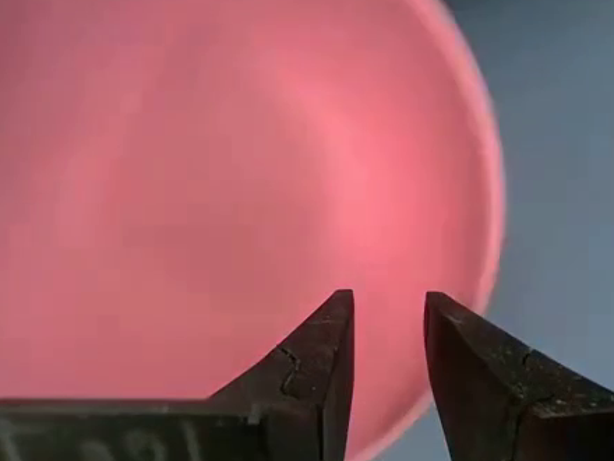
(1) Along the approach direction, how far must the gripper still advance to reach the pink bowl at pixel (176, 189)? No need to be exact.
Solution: Around 7 centimetres
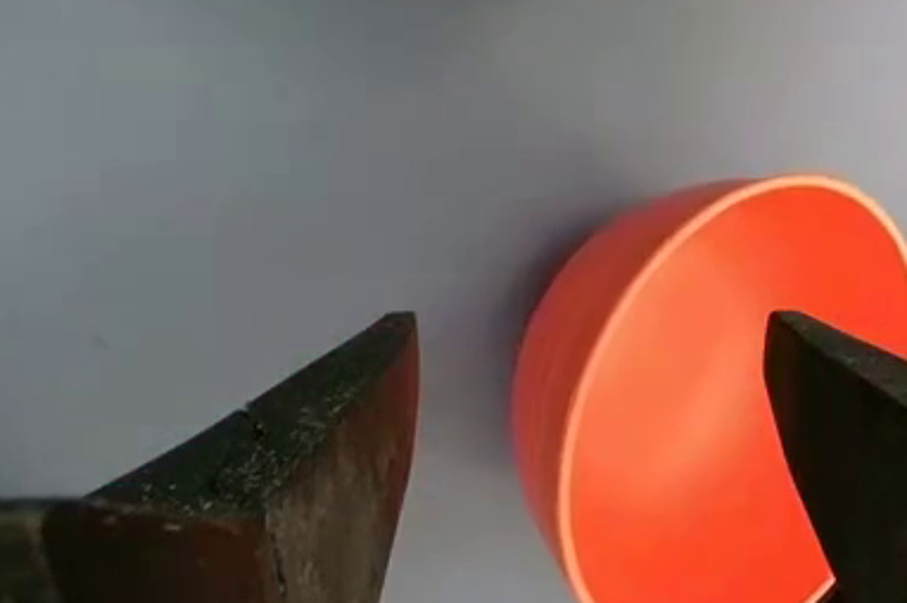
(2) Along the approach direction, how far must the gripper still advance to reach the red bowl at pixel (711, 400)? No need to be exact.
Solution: Around 17 centimetres
